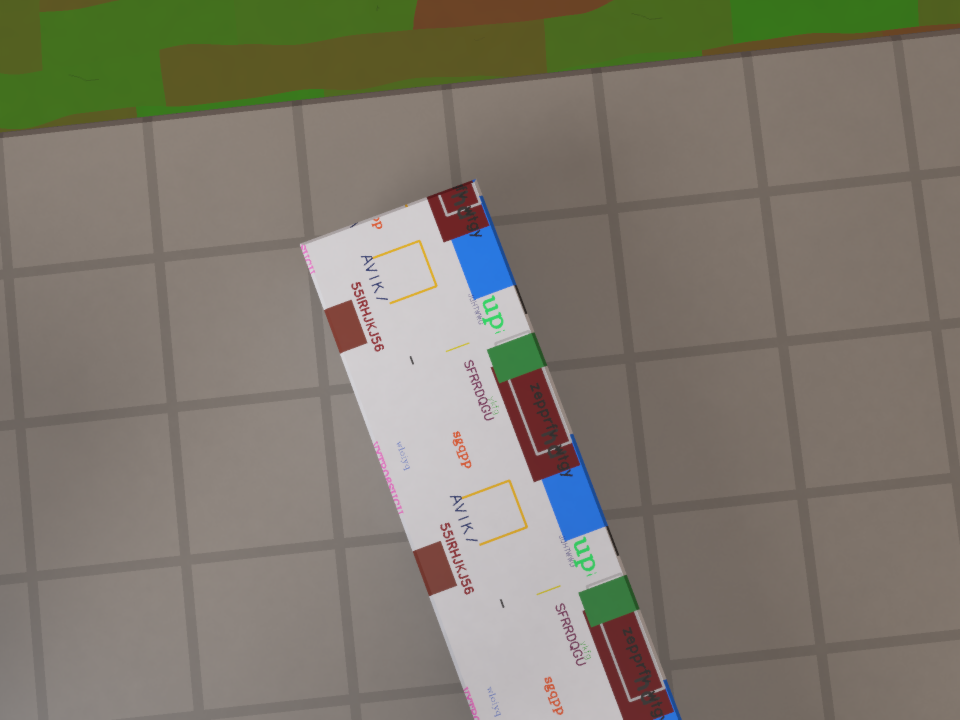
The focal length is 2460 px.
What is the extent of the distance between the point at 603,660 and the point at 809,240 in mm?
120

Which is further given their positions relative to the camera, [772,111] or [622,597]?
[772,111]

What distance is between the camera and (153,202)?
60.3 cm

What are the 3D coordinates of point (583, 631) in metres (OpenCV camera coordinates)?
(0.023, 0.061, 0.548)

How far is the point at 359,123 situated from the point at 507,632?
136 mm

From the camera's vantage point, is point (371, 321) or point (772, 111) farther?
point (772, 111)

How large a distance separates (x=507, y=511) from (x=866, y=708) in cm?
10.2

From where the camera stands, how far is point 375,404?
21.92 inches

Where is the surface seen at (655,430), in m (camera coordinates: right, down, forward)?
(0.042, 0.017, 0.592)

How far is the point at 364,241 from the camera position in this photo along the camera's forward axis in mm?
562

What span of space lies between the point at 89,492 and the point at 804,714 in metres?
0.18

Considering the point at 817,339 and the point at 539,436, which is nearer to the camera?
the point at 539,436

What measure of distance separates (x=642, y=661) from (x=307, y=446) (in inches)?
3.99

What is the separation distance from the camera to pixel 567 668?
21.54 inches

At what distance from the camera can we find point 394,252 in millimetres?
562

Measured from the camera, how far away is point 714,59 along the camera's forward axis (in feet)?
1.98

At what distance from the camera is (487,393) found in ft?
1.83

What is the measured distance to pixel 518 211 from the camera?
1.969ft

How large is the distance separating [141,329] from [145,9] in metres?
0.97

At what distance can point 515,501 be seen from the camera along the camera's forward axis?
553mm

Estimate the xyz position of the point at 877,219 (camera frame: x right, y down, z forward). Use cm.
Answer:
(9.7, -3.4, 59.8)
